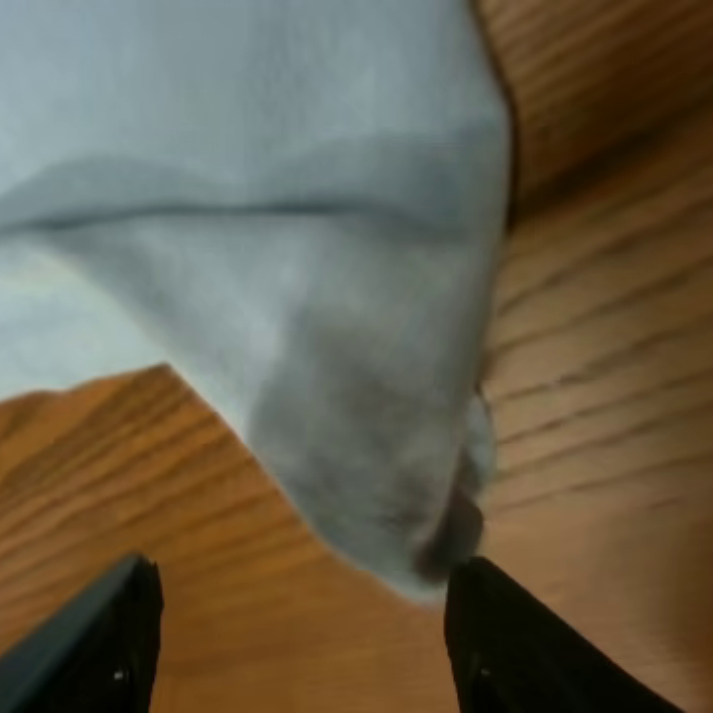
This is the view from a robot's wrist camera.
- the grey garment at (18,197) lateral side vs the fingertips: Left.
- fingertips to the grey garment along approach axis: 8.1 centimetres.
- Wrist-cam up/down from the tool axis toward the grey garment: Up.
